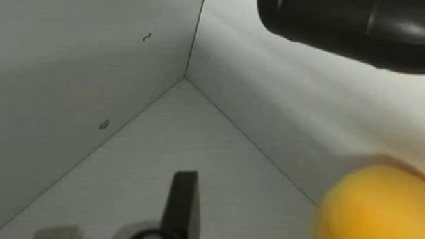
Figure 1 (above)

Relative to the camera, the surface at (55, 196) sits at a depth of 34.0 cm.
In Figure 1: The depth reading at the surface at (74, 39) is 22.3 cm.
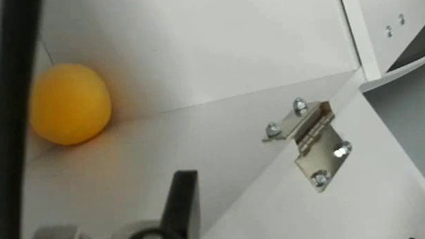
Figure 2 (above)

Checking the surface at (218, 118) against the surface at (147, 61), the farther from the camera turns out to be the surface at (147, 61).
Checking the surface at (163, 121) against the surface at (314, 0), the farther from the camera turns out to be the surface at (163, 121).
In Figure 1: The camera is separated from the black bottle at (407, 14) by 17.5 cm.
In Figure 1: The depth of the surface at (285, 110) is 30.7 cm.
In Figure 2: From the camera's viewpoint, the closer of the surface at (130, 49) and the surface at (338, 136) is the surface at (338, 136).
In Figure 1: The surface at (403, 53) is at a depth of 17.9 cm.
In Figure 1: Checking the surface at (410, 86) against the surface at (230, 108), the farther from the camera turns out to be the surface at (230, 108).
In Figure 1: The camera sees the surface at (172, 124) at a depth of 37.0 cm.
